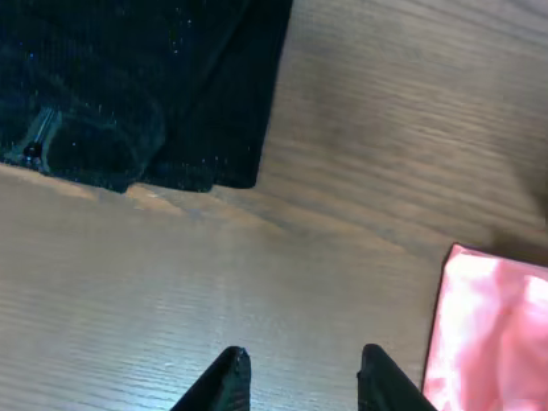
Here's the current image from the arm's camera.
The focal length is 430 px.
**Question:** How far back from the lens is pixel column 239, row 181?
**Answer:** That's 30.6 centimeters.

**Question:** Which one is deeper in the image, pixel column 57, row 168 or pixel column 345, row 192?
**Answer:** The farther one is pixel column 345, row 192.

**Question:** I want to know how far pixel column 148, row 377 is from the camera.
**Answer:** The depth is 28.1 centimeters.

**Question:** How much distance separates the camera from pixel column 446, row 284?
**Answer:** I'd estimate 29.5 centimeters.

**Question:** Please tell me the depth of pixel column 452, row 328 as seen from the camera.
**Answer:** The depth is 28.4 centimeters.

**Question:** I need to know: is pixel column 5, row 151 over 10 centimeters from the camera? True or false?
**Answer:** true

